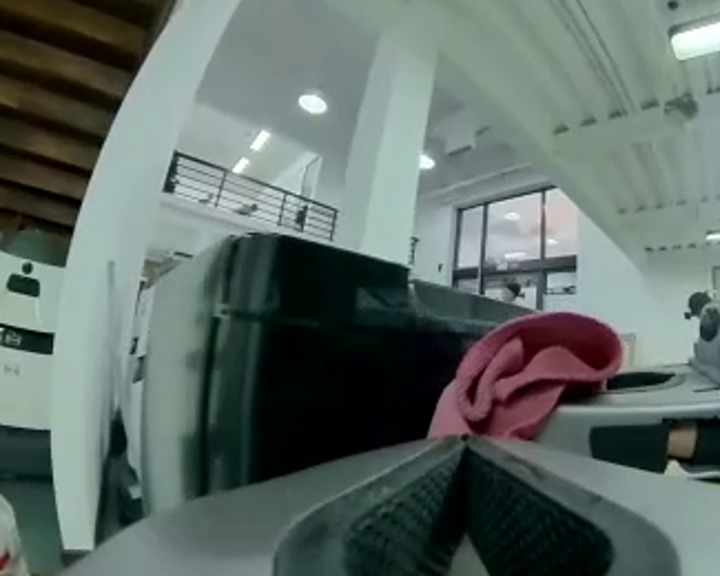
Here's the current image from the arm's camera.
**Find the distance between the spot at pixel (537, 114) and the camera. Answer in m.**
Looks like 2.056m.

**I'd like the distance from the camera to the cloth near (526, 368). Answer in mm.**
About 131mm.

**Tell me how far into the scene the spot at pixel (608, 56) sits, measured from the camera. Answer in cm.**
Roughly 137.9cm from the viewpoint.

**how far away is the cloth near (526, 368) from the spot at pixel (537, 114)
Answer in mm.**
About 2634mm, straight-line.

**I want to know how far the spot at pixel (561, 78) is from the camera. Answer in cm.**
Estimated at 171.1cm.

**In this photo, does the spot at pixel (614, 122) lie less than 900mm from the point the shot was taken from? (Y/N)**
N

